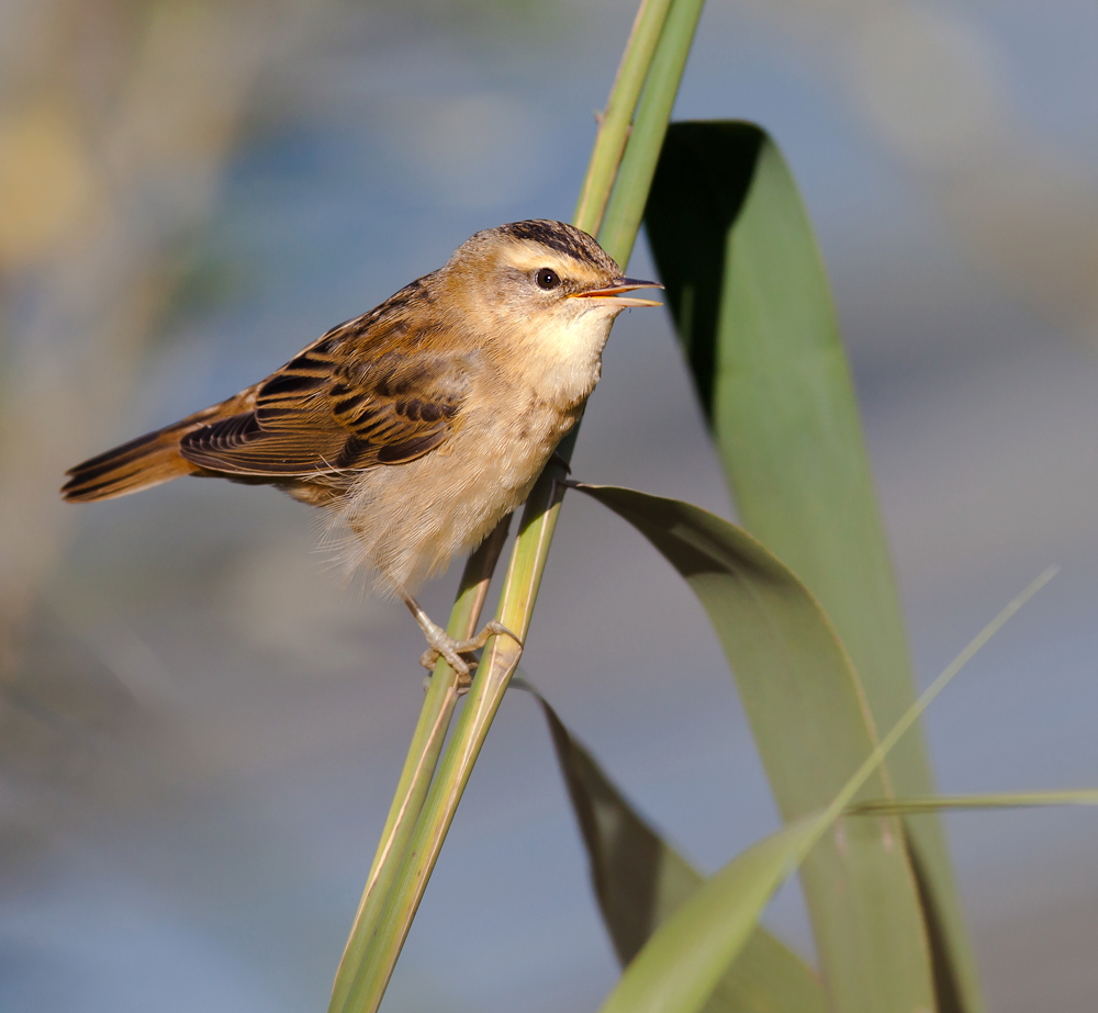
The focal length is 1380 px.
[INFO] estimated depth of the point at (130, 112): 22.3 cm
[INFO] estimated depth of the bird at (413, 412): 25.1 cm
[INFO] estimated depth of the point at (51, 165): 22.9 cm
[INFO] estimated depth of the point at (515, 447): 23.4 cm
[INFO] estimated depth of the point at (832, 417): 20.8 cm
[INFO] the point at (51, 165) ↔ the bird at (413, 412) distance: 7.4 cm
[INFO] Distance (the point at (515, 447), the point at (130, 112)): 8.3 cm
